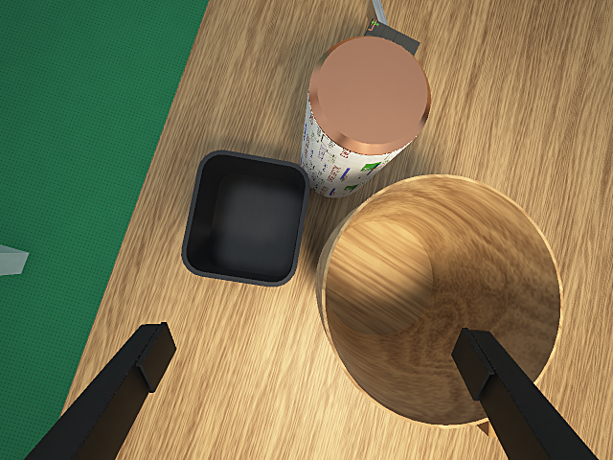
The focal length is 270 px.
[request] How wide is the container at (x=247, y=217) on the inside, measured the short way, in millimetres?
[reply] 77
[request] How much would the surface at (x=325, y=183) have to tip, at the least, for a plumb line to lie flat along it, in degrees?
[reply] 0
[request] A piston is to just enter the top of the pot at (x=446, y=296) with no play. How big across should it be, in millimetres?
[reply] 128
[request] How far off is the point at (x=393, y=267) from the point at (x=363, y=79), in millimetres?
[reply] 167
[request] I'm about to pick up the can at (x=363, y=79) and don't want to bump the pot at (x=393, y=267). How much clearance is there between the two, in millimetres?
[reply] 15
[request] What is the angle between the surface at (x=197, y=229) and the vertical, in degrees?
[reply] 0
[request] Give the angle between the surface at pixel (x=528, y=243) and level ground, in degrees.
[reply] 90
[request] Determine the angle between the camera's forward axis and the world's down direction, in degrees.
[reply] 6
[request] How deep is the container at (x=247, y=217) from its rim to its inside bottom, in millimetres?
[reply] 49
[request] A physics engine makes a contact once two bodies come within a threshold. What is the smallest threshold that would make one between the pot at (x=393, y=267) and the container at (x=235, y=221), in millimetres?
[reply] 15
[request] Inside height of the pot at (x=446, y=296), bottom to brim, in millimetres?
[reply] 109
